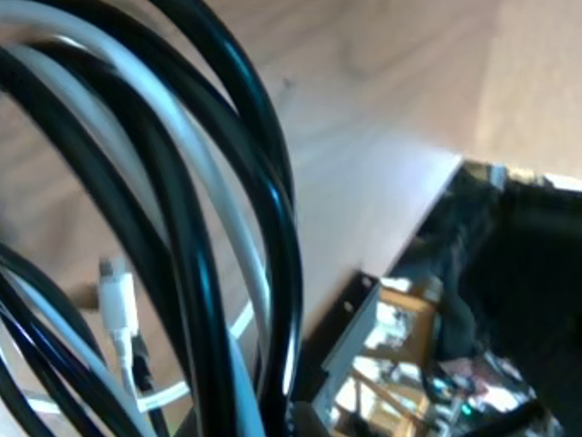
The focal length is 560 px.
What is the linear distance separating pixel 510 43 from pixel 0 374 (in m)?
0.65

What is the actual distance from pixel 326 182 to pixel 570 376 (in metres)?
0.27

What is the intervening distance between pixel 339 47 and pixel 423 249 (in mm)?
1419

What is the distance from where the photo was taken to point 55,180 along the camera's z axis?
0.16 meters

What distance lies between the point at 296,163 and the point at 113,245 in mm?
132

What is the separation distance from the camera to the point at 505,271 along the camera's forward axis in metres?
0.08

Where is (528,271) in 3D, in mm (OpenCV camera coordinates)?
(31, 7, 75)

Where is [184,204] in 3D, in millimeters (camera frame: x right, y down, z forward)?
(-15, -2, 79)

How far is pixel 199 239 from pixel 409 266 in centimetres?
166.0

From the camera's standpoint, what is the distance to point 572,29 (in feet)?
2.02

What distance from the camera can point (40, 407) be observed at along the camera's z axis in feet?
0.59

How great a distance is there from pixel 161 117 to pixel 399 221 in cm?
47.2

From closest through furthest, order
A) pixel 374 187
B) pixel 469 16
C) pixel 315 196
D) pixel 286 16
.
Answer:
pixel 286 16 → pixel 315 196 → pixel 374 187 → pixel 469 16

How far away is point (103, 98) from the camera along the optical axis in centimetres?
8.2

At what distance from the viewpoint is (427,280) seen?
1.70 metres

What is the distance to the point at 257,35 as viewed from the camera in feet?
0.75

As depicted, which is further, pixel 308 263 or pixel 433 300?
pixel 433 300

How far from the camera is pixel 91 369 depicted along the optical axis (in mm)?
137

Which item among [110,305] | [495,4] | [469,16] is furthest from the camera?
[495,4]

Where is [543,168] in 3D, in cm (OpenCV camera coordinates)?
(31.0, -6.1, 70.8)

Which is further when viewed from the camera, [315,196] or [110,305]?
[315,196]

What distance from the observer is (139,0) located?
168 millimetres

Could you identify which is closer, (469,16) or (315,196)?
(315,196)
